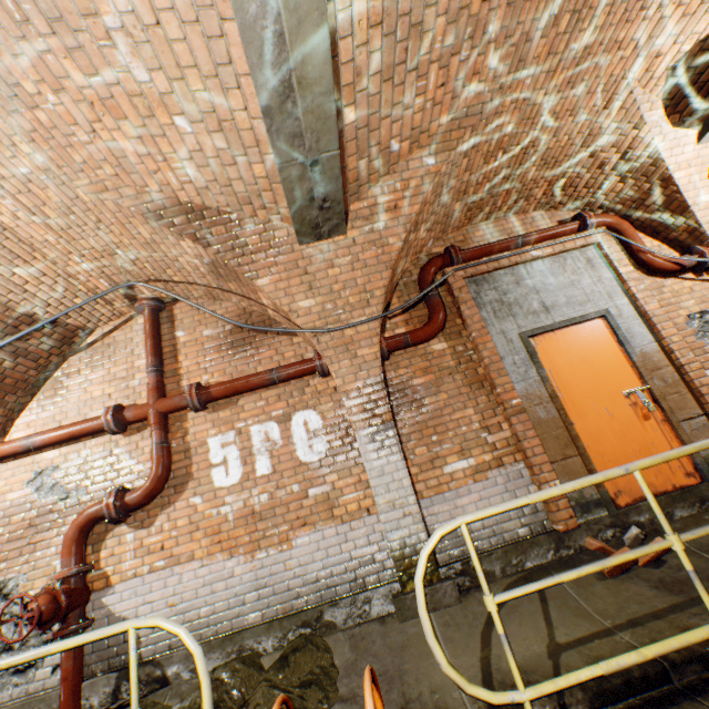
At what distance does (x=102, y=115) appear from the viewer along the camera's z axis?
2715mm

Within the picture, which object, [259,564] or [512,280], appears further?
[512,280]

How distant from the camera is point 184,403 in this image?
433cm

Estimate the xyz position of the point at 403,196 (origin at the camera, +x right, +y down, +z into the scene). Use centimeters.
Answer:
(55, -177, 398)

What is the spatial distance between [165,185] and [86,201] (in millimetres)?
763

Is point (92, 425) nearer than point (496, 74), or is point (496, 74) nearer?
point (496, 74)

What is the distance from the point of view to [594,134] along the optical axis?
14.0 feet

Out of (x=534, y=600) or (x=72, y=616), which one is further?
(x=72, y=616)

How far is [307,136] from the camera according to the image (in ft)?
9.47

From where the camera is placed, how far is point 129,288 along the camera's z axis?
4.58m

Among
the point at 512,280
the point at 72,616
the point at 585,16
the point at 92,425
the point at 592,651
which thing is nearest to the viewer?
the point at 592,651

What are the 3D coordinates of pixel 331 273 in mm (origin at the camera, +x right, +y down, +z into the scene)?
(-270, -966, 4207)

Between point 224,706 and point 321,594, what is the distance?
3.74 feet

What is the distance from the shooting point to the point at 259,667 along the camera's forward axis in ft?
10.6

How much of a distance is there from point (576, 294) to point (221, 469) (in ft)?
16.7

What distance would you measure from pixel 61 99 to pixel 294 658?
4884 millimetres

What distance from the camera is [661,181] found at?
4.57m

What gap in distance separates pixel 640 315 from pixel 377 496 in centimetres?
412

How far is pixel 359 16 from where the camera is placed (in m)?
2.43

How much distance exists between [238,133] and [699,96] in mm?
4998

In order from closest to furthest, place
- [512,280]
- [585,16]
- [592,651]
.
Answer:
[592,651]
[585,16]
[512,280]

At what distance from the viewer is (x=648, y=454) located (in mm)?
4008

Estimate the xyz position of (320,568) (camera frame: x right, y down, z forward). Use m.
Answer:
(-0.36, 2.28, 3.77)
